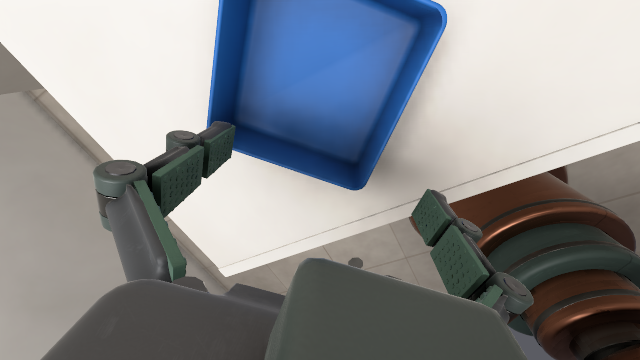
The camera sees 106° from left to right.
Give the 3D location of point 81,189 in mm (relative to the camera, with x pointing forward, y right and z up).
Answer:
(1043, -1027, -41)

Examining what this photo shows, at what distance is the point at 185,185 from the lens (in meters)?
0.119

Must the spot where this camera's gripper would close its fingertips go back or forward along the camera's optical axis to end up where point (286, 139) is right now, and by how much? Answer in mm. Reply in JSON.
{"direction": "forward", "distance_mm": 56}

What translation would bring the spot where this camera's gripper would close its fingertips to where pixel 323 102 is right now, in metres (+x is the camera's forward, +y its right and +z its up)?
(0.038, -0.004, 0.062)

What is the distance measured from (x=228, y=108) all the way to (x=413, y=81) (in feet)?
0.477

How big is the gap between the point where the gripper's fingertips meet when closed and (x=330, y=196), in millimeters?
91

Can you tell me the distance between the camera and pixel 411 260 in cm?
126.1

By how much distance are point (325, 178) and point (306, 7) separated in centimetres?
12.8

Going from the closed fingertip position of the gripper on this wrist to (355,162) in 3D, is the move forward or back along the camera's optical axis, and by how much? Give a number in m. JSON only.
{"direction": "forward", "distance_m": 0.060}

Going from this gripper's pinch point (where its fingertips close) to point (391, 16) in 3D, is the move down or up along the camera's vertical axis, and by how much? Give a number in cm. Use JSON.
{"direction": "up", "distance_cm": 11.4}

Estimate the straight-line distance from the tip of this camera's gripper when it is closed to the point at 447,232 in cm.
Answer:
8.2

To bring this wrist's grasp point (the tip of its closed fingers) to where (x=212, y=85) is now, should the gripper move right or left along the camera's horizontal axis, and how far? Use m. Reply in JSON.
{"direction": "left", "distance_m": 0.080}

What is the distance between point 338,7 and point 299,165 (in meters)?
0.120

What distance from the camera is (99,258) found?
1.009 meters

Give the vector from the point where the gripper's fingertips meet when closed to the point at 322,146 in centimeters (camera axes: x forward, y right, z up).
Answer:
(5.8, -0.4, 2.7)

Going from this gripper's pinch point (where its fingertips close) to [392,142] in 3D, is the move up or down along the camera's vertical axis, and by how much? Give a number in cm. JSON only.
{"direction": "up", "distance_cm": 3.0}

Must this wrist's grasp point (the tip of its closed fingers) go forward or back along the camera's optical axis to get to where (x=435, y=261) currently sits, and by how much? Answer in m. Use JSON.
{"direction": "back", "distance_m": 0.031}

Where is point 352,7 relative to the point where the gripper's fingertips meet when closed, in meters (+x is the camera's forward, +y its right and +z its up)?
(0.004, 0.017, 0.120)

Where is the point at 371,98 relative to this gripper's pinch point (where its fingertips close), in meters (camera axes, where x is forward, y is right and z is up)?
(0.033, 0.037, 0.064)

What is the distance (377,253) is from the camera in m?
1.258
